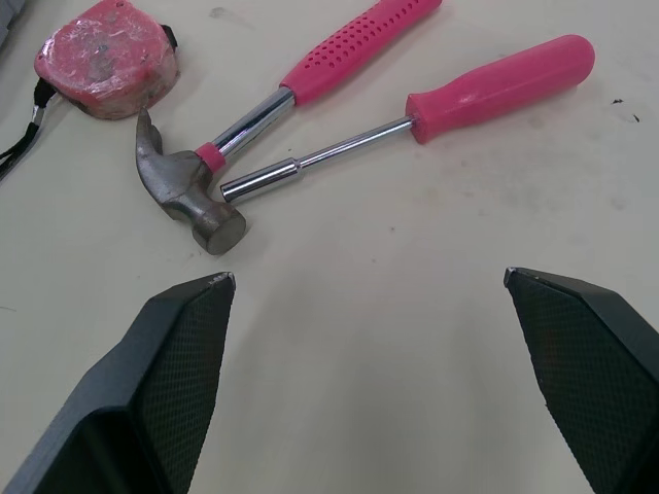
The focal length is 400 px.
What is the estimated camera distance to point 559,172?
0.163m

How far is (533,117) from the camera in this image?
0.174 meters

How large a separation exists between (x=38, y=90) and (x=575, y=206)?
0.240 meters

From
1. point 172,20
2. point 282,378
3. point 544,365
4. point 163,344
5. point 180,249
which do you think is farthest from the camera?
point 172,20

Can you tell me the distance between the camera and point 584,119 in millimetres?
173

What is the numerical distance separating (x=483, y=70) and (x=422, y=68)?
0.104 ft

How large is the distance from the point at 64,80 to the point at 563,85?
0.223 m

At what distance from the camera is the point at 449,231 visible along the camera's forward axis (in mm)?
154

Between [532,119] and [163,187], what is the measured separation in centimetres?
15.6

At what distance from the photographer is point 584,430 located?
7.1cm

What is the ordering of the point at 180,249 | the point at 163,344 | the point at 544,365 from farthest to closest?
1. the point at 180,249
2. the point at 544,365
3. the point at 163,344

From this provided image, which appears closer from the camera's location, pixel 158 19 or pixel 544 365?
pixel 544 365

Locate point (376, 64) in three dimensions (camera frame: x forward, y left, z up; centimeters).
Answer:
(19.0, -2.1, 8.6)

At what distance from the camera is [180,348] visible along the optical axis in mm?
68

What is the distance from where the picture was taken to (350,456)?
0.372ft

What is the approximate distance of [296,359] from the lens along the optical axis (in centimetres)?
13.2

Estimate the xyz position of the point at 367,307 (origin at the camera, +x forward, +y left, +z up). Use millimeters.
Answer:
(141, -12, -21)

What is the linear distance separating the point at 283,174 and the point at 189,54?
9.2 centimetres

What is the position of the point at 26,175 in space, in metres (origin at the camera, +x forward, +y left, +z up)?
(0.176, 0.135, 0.031)

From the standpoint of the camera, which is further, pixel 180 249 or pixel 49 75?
pixel 49 75

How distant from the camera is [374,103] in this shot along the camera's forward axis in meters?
0.181

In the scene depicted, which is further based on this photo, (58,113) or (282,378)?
(58,113)

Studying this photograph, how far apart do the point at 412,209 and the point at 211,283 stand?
0.093 meters
